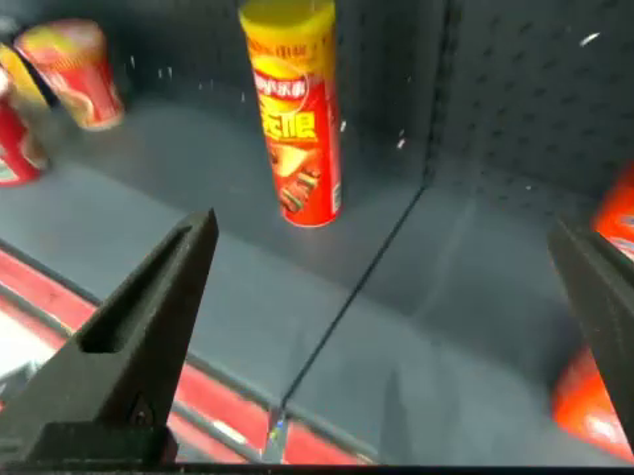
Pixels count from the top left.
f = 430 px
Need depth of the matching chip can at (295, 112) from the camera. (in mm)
Approximately 361 mm.

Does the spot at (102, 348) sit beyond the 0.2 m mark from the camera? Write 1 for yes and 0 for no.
0

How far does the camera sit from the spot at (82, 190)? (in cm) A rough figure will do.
Approximately 53 cm.

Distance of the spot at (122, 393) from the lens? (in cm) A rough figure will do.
Approximately 7 cm.

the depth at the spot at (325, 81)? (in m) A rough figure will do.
Approximately 0.35 m.

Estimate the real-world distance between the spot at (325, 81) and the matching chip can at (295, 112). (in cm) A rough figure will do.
Approximately 4 cm.

